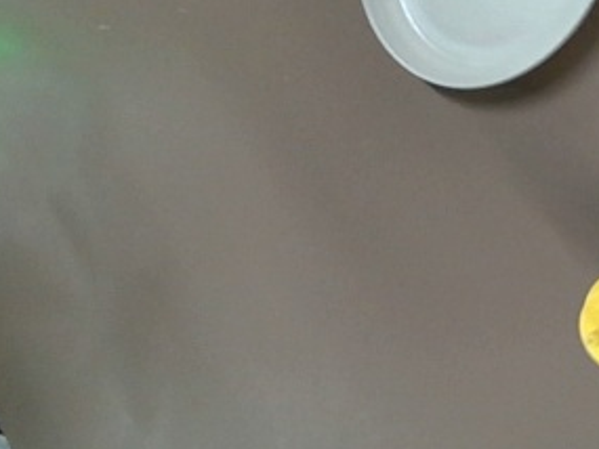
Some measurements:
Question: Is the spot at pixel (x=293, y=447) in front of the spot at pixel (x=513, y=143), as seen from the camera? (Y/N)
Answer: N

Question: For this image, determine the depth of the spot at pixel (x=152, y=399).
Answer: 82.3 centimetres

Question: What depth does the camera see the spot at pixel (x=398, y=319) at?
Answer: 60.2 centimetres

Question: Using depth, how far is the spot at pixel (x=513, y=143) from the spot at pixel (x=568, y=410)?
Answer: 17.7 centimetres

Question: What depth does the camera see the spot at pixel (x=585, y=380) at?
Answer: 49.7 centimetres

